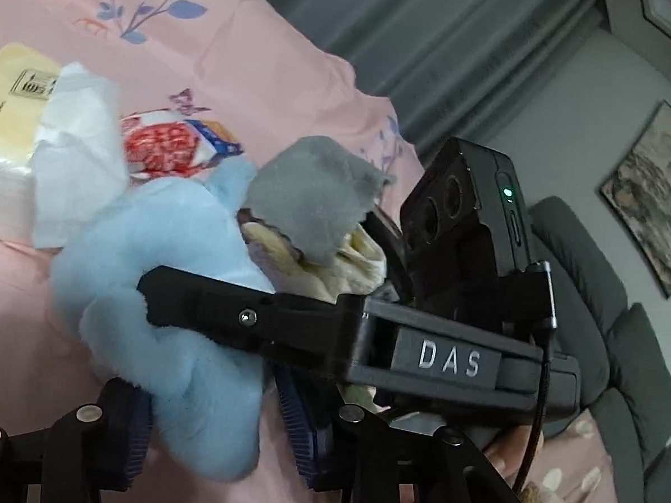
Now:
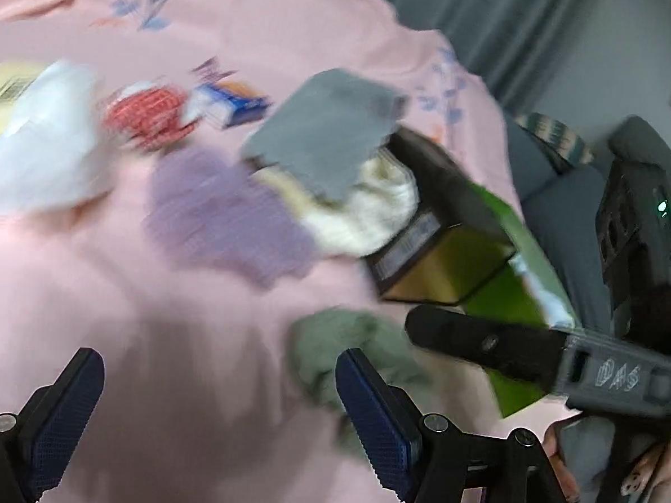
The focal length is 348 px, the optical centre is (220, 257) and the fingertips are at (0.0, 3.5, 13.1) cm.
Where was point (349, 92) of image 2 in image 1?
[335, 162]
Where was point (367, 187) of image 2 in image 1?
[347, 257]
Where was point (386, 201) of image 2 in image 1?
[362, 272]
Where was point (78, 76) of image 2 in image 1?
[109, 89]
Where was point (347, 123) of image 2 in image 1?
[333, 193]
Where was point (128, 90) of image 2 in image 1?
[148, 118]
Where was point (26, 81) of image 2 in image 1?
[47, 77]
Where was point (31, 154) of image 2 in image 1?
[81, 178]
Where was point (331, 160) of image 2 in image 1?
[317, 227]
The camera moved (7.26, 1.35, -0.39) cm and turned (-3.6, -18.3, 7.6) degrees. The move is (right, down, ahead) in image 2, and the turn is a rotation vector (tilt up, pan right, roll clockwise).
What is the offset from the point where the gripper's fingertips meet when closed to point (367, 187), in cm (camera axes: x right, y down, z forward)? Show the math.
Same point in image 1: (347, 257)
Lens distortion: small
With the camera's turn undone = (347, 257) rotated by (3.6, 18.3, -7.6) degrees = (493, 204)
Shift in x = 493 - 367 = 126 px
Pixels from centre = 493 - 220 = 273 px
Depth = (focal length * move right - pixels from centre * move ahead) / shift = (348 * 7.26 - 273 * (-0.39)) / 126 = (2526.48 - (-106.47)) / 126 = 2632.95 / 126 = 20.9 cm
Right of the camera: about 9.6 cm
Down from the camera: about -4.5 cm
Offset = (right, down, depth) - fingertips = (9.6, -4.5, 20.9) - (0.0, 3.5, 13.1) = (9.6, -8.0, 7.8) cm
Would the fingertips close on that exact spot? no
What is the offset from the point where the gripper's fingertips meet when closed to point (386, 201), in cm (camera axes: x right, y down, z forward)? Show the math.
Same point in image 1: (362, 272)
Lens distortion: large, but it has little effect on this depth
With the camera's turn undone = (362, 272) rotated by (3.6, 18.3, -7.6) degrees = (517, 219)
Shift in x = 517 - 386 = 131 px
Pixels from centre = 517 - 220 = 297 px
Depth = (focal length * move right - pixels from centre * move ahead) / shift = (348 * 7.26 - 297 * (-0.39)) / 131 = (2526.48 - (-115.83)) / 131 = 2642.31 / 131 = 20.2 cm
Right of the camera: about 10.6 cm
Down from the camera: about -3.5 cm
Offset = (right, down, depth) - fingertips = (10.6, -3.5, 20.2) - (0.0, 3.5, 13.1) = (10.6, -7.0, 7.1) cm
Would the fingertips close on that exact spot? no
